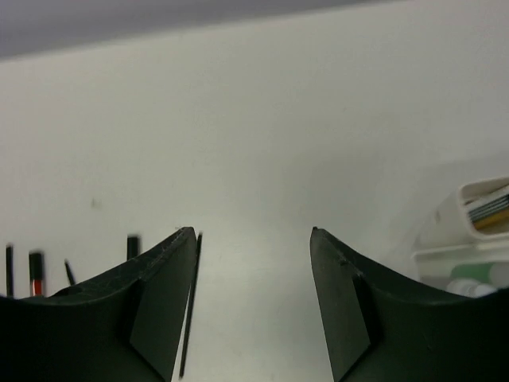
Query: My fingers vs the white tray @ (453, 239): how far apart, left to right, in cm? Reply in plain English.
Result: The horizontal offset in the image from the tool tip to the white tray @ (453, 239) is 16.7 cm right.
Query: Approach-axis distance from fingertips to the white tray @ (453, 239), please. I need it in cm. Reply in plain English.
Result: The approach-axis offset between the TCP and the white tray @ (453, 239) is 5.7 cm.
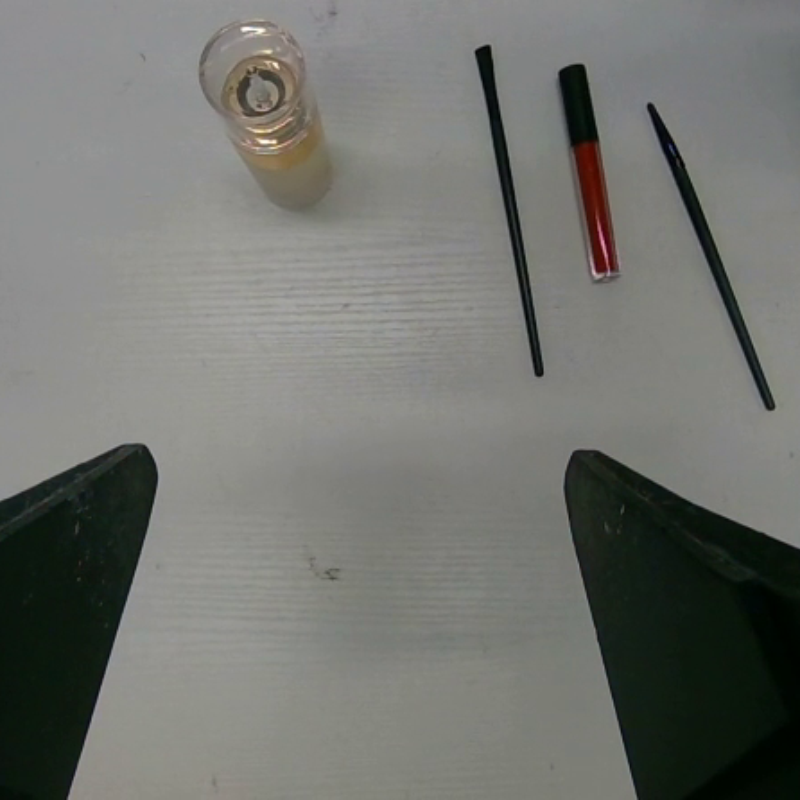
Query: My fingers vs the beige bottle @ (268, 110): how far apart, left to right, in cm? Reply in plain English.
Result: The horizontal offset in the image from the tool tip to the beige bottle @ (268, 110) is 3.5 cm left.
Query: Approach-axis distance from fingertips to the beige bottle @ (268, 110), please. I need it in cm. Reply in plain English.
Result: The approach-axis offset between the TCP and the beige bottle @ (268, 110) is 14.0 cm.
